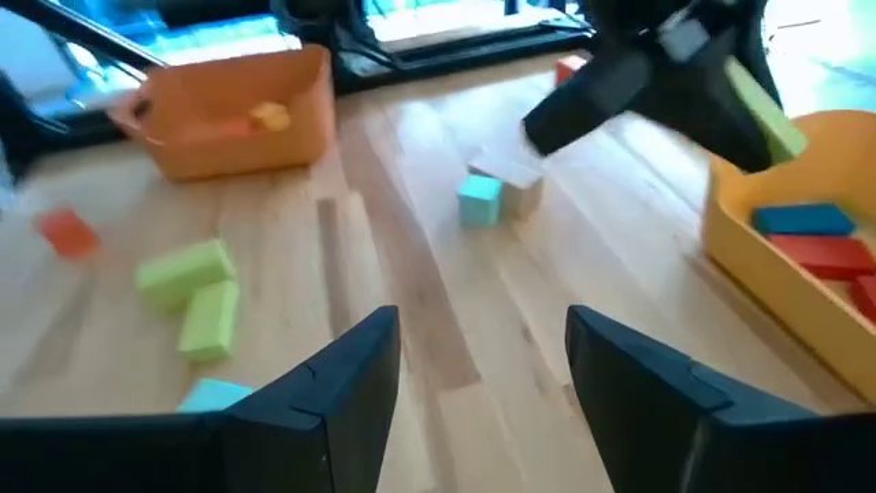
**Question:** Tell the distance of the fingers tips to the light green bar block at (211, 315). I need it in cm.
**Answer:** roughly 27 cm

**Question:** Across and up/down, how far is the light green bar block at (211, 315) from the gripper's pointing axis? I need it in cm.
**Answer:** left 18 cm and down 10 cm

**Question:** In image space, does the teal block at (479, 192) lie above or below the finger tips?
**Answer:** above

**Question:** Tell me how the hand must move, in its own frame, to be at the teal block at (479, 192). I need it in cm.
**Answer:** right 2 cm, down 3 cm and forward 26 cm

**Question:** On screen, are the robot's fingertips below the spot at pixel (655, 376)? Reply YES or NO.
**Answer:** NO

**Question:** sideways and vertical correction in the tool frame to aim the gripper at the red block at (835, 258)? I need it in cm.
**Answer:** right 26 cm and down 6 cm

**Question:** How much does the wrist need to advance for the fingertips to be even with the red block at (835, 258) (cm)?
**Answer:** roughly 19 cm

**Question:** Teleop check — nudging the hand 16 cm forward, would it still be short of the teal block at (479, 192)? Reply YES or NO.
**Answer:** YES

